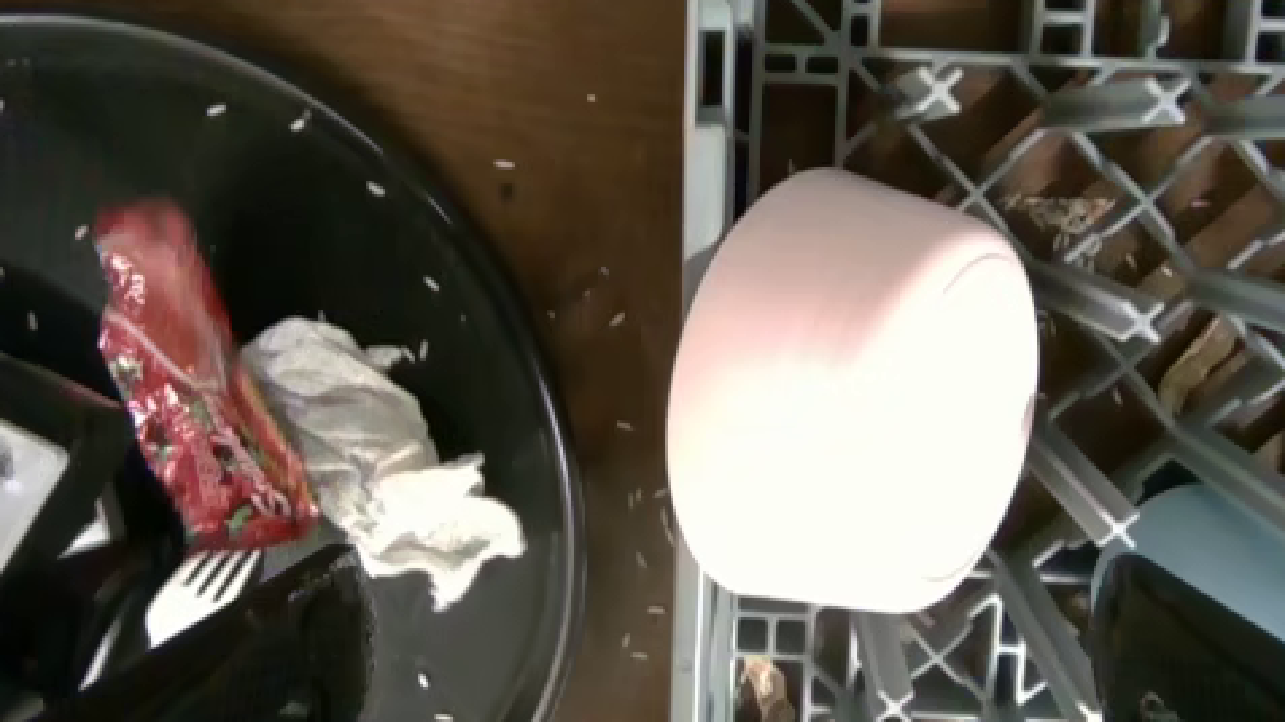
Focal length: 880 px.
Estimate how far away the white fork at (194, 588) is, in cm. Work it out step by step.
Actual size ~ 5.1 cm
Edges: (145, 618), (259, 550)
Size in pixels = sqrt((259 - 145)**2 + (618 - 550)**2) = 133 px
Depth = focal length * actual size / size in pixels = 880 * 5.1 / 133 = 33.7 cm
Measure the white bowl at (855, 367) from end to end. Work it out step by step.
Actual size ~ 10.3 cm
Edges: (811, 601), (894, 189)
Size in pixels = sqrt((894 - 811)**2 + (601 - 189)**2) = 420 px
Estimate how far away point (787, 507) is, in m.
0.195
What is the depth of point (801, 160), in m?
0.298
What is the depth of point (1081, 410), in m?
0.308
